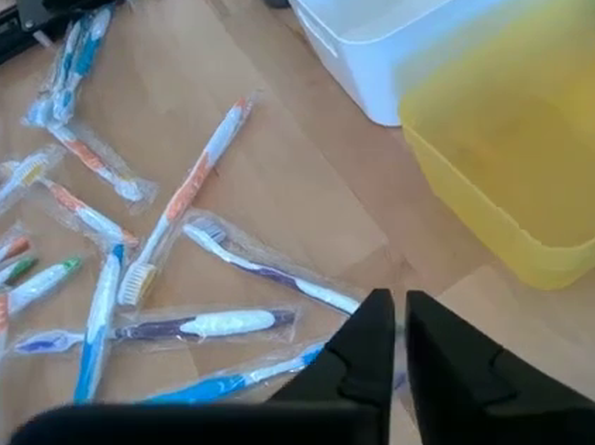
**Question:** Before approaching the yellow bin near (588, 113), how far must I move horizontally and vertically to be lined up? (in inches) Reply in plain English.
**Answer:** That's 5.4 inches right and 1.0 inches up.

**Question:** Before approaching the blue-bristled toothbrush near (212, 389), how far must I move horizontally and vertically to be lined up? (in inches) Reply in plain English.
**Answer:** That's 3.6 inches left and 4.5 inches down.

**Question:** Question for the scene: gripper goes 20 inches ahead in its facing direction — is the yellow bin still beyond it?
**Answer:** no

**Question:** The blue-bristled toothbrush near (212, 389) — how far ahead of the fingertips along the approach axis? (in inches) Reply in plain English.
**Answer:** That'd be 4.3 inches.

